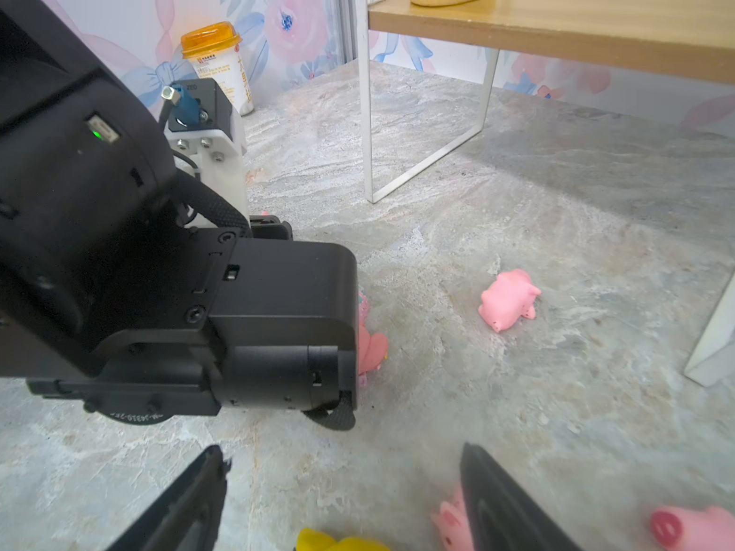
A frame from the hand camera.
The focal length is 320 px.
The lateral offset of the small pink pig @ x=507, y=300 from the gripper fingertips is 11.1 cm right.
Looking down the gripper's axis, the fingertips are behind the small pink pig @ x=507, y=300 by 13.2 cm.
